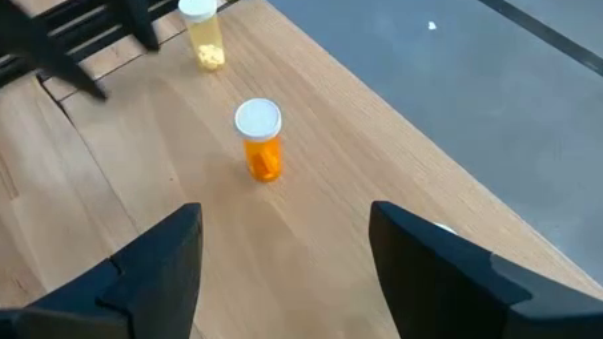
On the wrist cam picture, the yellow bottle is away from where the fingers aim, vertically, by 1.1 in up.
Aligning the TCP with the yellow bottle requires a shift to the left.
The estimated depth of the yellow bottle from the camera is 12.4 in.
